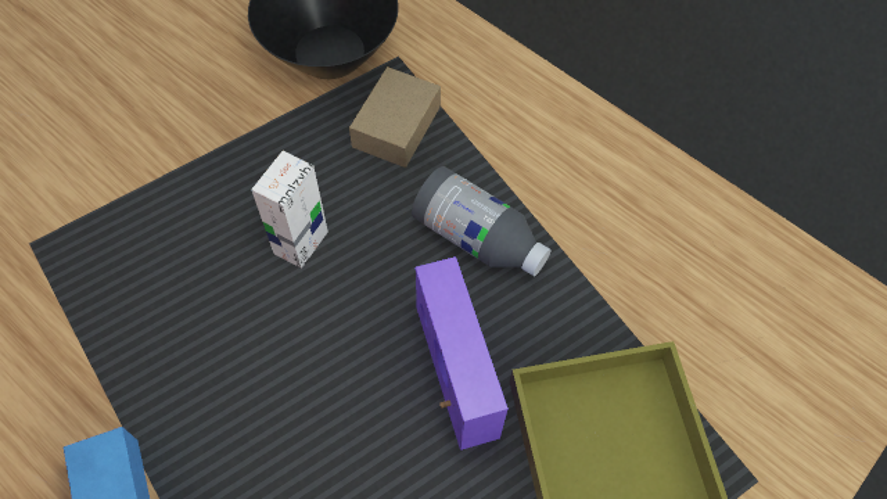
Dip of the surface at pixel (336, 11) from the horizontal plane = 56 deg
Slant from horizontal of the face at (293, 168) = 0 deg
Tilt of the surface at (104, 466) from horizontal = 0 deg
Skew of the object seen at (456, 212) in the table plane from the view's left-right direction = 36 deg
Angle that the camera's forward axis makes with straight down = 28 deg
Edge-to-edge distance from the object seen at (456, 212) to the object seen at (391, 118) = 0.049 m
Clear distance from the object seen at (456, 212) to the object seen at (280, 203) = 0.084 m
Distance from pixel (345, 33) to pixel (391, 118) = 0.160 m
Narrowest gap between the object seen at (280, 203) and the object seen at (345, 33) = 0.139 m
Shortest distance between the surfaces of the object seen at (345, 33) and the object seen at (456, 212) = 0.147 m
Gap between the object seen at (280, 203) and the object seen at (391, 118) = 0.099 m
